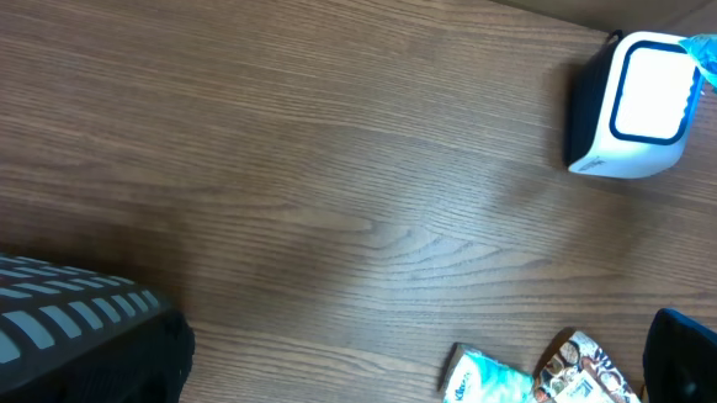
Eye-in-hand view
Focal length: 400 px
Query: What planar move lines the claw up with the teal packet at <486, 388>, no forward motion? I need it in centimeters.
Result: 8.2 centimeters to the right and 24.6 centimeters down
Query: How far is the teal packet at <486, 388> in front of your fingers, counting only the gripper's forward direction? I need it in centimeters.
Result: 17.5 centimeters
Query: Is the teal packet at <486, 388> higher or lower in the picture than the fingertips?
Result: lower
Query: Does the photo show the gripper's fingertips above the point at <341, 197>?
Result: no
